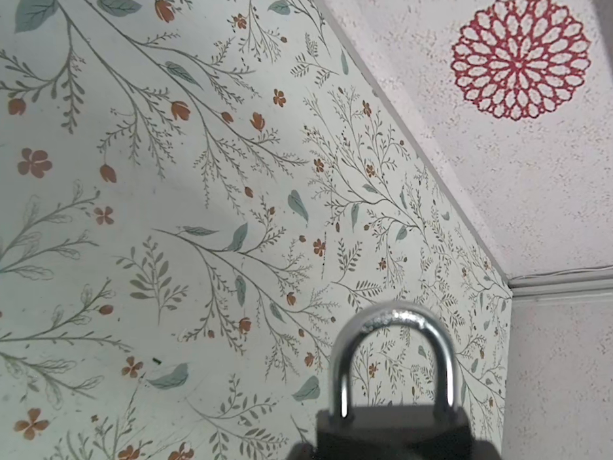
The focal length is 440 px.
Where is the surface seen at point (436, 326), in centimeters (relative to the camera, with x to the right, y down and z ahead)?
(2.8, 1.9, 9.0)

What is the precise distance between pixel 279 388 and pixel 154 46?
27.3cm

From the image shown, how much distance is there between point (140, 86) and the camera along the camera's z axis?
346mm

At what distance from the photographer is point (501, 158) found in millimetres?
634

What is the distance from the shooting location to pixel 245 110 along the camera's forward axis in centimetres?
41.0

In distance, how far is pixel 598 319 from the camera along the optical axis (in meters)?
0.716

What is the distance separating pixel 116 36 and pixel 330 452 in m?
0.331

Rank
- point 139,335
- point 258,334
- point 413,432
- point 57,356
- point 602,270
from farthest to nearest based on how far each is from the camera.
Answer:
1. point 602,270
2. point 258,334
3. point 139,335
4. point 57,356
5. point 413,432

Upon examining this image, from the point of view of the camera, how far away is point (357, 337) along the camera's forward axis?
9.4cm

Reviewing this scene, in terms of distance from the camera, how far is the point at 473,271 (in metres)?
0.693

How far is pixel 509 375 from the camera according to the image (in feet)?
2.548

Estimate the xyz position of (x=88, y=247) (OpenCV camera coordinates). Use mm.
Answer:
(-130, 10, 309)

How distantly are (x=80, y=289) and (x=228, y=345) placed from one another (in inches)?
4.33

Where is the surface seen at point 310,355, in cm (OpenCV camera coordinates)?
(0.7, 10.9, 41.9)

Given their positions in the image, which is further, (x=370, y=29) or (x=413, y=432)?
(x=370, y=29)

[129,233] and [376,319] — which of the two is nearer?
[376,319]

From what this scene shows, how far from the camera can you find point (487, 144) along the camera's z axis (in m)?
0.625

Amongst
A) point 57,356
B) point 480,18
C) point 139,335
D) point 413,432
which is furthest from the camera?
point 480,18

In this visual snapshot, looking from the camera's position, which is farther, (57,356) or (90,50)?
(90,50)

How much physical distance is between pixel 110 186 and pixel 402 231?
1.128ft

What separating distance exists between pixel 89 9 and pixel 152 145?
0.300 ft

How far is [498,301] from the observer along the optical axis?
0.746 meters

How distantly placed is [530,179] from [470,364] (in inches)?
11.33
